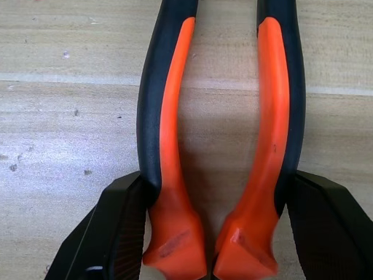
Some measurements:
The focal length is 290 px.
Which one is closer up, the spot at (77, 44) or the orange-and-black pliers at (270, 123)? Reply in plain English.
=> When the spot at (77, 44) and the orange-and-black pliers at (270, 123) are compared by distance to the camera, the closer is the orange-and-black pliers at (270, 123).
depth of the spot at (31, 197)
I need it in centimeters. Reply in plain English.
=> In this image, the depth of the spot at (31, 197) is roughly 10.8cm.
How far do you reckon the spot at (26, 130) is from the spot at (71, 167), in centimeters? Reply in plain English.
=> Between the spot at (26, 130) and the spot at (71, 167), the distance is 2.3cm.
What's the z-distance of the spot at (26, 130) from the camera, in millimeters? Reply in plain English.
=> In camera coordinates, the spot at (26, 130) has a depth of 112mm.
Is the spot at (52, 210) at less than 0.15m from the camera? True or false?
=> true
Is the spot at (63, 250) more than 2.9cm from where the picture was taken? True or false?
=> true
